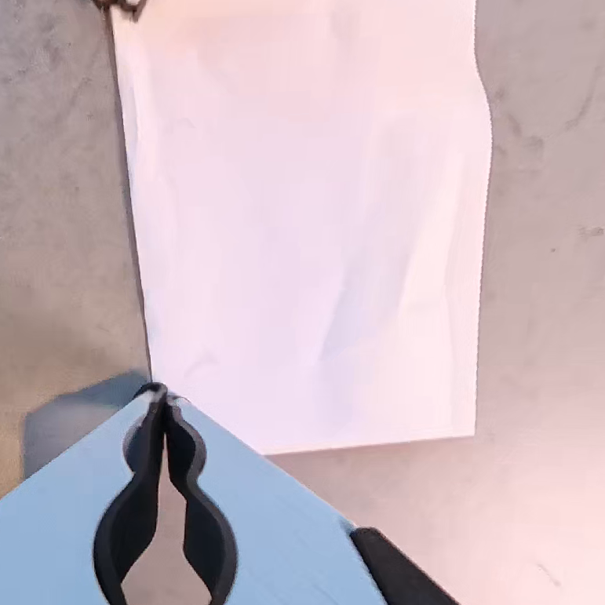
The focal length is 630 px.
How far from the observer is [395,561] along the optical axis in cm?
8.9

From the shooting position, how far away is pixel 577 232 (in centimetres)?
17.6

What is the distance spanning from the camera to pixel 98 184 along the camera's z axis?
0.148 meters

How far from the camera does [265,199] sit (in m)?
0.158

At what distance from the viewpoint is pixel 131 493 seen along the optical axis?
0.314 feet

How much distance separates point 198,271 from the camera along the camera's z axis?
0.153 m

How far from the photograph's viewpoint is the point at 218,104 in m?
0.156

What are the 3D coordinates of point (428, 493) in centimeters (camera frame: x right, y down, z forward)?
(3.2, 4.9, 16.5)

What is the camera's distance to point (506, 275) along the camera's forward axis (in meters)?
0.171

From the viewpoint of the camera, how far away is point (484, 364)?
0.169 metres
